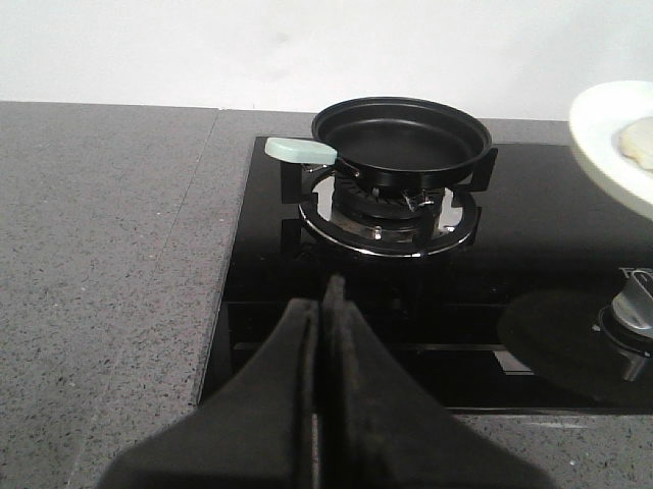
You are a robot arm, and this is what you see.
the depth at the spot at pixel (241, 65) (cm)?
It's roughly 70 cm from the lens.
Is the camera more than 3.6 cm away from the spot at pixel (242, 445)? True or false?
true
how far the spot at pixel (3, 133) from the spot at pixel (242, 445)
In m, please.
0.70 m
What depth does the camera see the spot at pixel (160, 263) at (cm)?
Estimated at 43 cm.
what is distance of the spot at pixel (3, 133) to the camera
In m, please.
The spot at pixel (3, 133) sits about 0.62 m away.
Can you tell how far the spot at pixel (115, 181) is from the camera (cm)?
About 54 cm.
